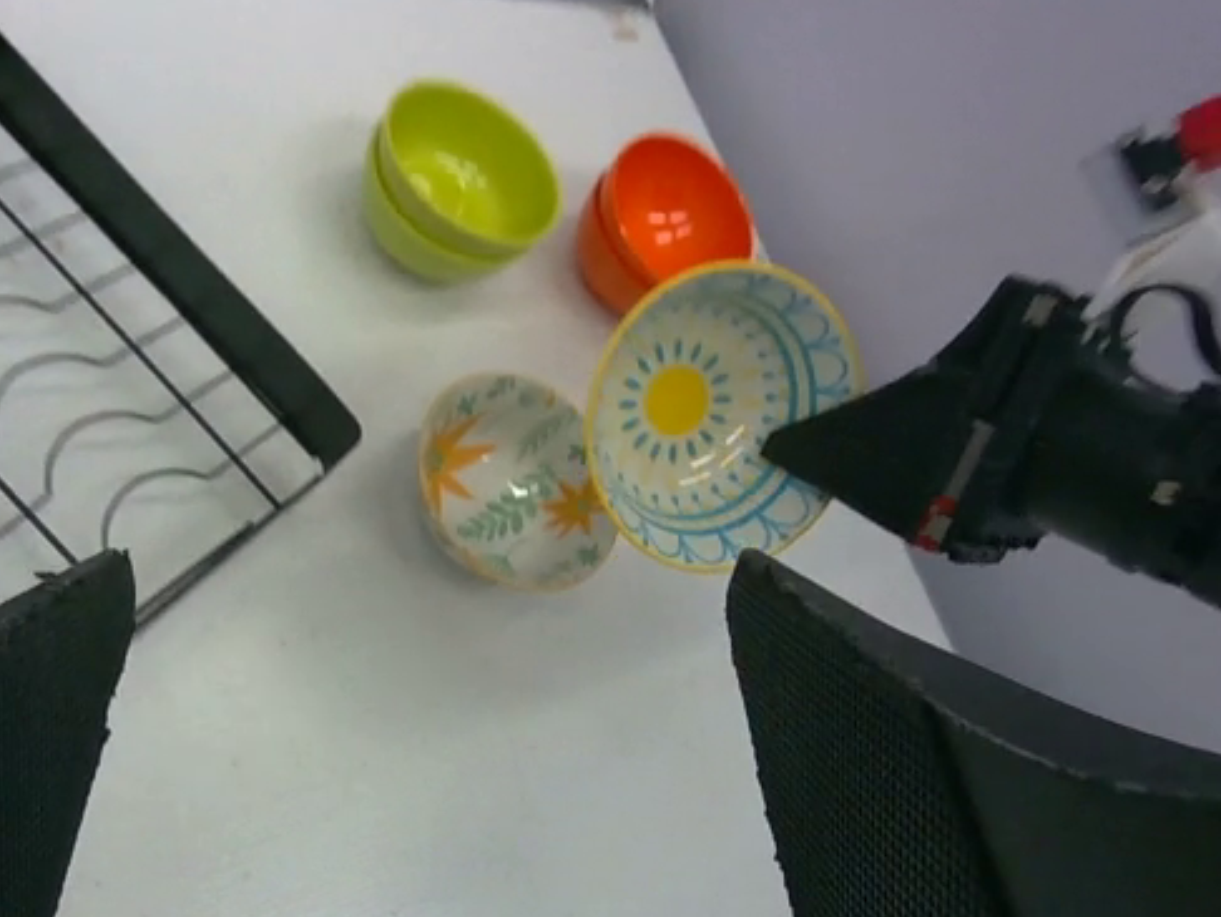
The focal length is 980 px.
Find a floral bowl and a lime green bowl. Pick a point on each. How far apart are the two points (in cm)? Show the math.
Floral bowl: pixel (511, 498), depth ≈ 55.6 cm
Lime green bowl: pixel (471, 177), depth ≈ 59.4 cm
Difference across the image ≈ 19.5 cm
Depth difference = 59.4 − 55.6 = 3.8 cm
Distance = √(difference across the image² + depth difference²) = √(19.5² + 3.8²) = 19.9 cm
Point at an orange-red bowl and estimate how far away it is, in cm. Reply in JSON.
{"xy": [672, 204], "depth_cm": 64.9}
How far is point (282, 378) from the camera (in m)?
0.46
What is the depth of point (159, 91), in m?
0.56
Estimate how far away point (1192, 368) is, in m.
0.60
